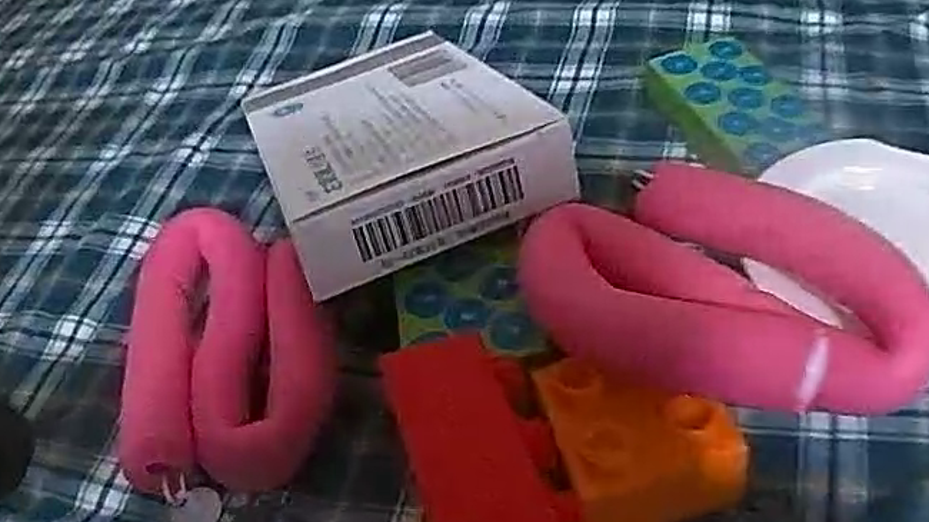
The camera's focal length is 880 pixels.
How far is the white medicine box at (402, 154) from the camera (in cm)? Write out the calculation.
Real span ~ 6.3 cm
Opposite edges: (276, 201), (547, 102)
Span in the image = sqrt((547 - 276)**2 + (201 - 102)**2) = 289 px
Distance = focal length * real span / span in the image = 880 * 6.3 / 289 = 19.2 cm
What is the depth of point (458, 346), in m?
0.157
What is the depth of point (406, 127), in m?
0.197
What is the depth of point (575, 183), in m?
0.190
